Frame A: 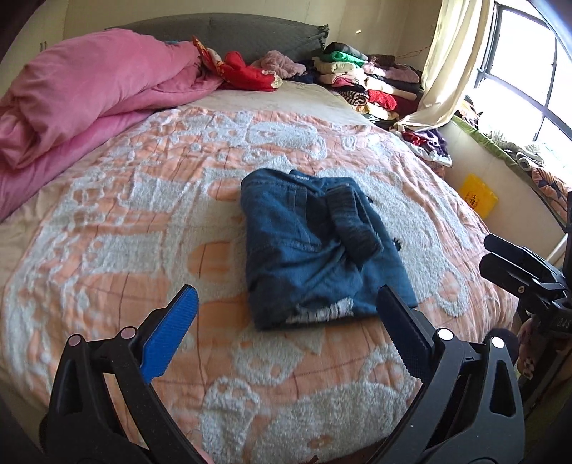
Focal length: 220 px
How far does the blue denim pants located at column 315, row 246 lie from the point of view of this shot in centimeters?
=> 20.2 centimeters
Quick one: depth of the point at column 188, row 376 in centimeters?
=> 14.1 centimeters
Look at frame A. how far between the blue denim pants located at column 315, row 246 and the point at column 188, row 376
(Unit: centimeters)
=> 16.3 centimeters
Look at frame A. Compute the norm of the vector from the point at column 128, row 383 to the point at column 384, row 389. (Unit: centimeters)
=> 21.9 centimeters
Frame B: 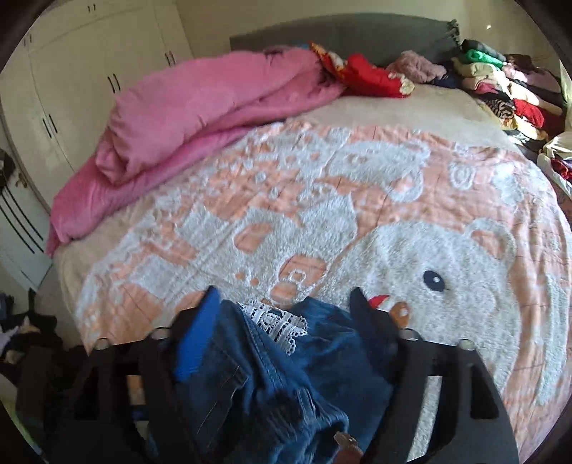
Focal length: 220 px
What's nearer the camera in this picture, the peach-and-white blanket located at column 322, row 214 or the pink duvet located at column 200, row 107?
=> the peach-and-white blanket
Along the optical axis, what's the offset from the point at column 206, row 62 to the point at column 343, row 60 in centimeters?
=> 39.1 centimeters
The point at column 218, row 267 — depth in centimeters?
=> 27.5 centimeters
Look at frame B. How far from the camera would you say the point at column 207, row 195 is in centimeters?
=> 39.2 centimeters
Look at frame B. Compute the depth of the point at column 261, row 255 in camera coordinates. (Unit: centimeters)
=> 27.2 centimeters
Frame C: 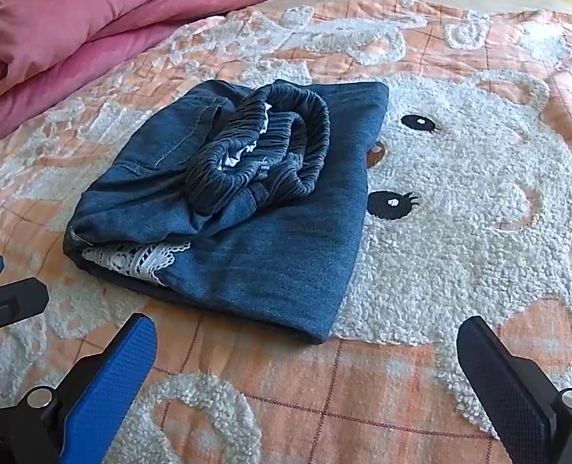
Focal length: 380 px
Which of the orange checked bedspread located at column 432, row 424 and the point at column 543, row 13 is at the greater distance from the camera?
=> the point at column 543, row 13
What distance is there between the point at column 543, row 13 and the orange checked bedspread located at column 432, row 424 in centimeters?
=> 68.5 centimeters
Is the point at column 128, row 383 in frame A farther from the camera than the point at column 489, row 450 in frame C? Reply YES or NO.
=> NO
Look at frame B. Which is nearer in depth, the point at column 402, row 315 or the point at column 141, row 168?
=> the point at column 402, row 315
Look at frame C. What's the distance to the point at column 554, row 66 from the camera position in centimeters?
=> 33.9 centimeters
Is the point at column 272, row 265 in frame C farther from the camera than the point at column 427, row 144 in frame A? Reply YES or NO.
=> NO
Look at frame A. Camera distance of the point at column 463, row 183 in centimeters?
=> 124.9 centimeters
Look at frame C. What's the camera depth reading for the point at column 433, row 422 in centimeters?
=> 14.5 centimeters
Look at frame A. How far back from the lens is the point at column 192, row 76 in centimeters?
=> 74.8 centimeters
